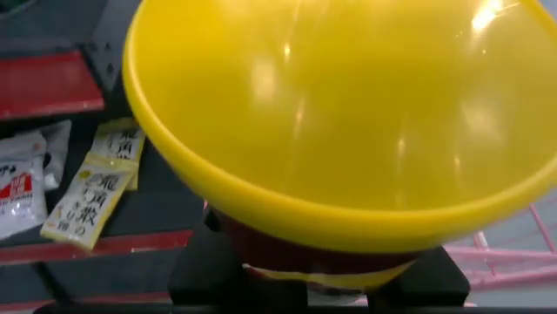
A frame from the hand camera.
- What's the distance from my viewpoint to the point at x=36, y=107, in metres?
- roughly 0.220 m
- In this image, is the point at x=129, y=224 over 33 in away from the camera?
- no
